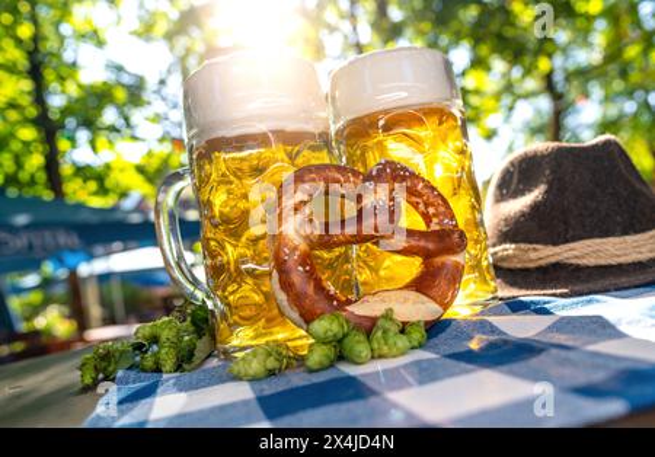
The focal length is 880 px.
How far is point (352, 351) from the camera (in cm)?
49.0
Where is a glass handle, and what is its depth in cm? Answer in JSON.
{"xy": [175, 239], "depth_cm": 62.4}
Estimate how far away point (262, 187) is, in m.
0.573
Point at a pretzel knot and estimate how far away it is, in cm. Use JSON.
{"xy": [360, 230], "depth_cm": 53.5}
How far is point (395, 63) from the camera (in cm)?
59.8
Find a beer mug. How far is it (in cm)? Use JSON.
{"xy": [235, 185], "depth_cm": 57.6}
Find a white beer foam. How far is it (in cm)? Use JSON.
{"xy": [252, 96], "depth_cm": 56.4}
